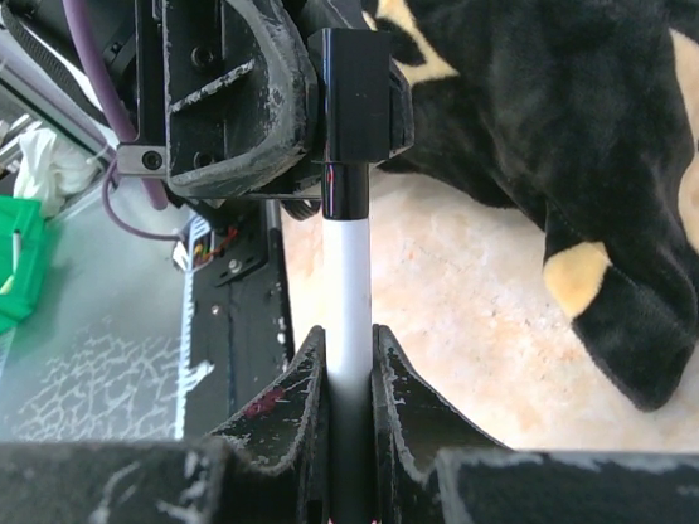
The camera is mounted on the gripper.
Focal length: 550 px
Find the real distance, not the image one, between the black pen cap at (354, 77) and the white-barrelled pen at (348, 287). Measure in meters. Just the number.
0.039
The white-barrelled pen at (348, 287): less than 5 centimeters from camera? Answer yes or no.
No
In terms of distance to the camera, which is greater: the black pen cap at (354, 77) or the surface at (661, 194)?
surface at (661, 194)
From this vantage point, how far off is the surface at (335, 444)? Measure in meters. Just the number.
0.075
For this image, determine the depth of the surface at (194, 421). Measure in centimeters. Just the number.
49.7
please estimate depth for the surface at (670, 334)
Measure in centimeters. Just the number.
28.0
